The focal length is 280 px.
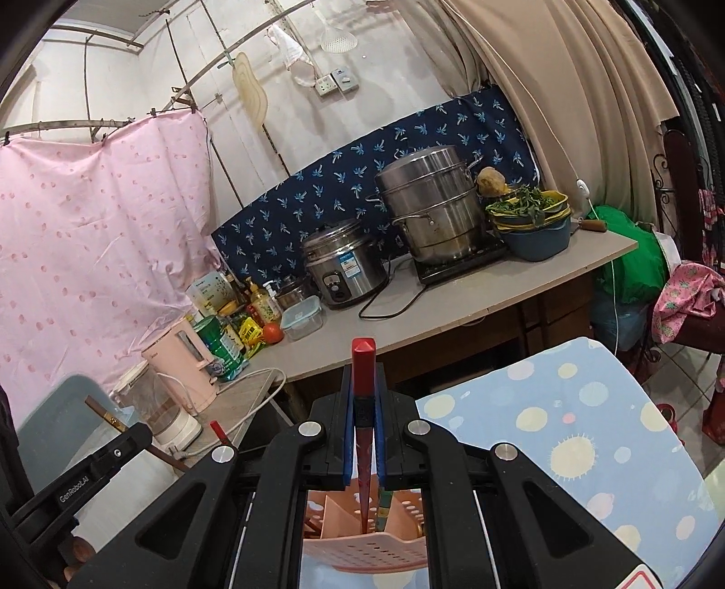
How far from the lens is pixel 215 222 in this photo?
122.6cm

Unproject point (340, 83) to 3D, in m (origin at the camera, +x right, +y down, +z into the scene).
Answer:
(-0.104, -0.950, 0.927)

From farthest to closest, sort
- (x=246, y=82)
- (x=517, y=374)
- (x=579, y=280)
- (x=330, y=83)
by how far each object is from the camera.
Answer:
(x=330, y=83) > (x=246, y=82) > (x=579, y=280) > (x=517, y=374)

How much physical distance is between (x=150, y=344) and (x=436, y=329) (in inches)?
29.10

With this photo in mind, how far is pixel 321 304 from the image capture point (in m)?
1.092

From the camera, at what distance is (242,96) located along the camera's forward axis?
0.846 metres

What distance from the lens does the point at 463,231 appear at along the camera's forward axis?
2.424 ft

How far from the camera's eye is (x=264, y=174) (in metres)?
1.148

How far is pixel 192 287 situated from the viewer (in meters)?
1.033

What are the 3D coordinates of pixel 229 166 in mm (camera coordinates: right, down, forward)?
(-656, -670, 1137)

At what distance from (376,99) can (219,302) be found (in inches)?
44.23

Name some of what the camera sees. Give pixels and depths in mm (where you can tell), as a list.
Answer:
- basket (367, 548)
- red chopstick (363, 358): 93 mm
- green-handled utensil (383, 505)

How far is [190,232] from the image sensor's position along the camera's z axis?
3.322 feet

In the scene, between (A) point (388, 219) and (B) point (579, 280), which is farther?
(A) point (388, 219)

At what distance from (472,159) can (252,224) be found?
96.9 centimetres

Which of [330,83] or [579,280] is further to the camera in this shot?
[330,83]

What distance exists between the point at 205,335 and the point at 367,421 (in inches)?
33.15

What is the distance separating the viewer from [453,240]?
0.749m
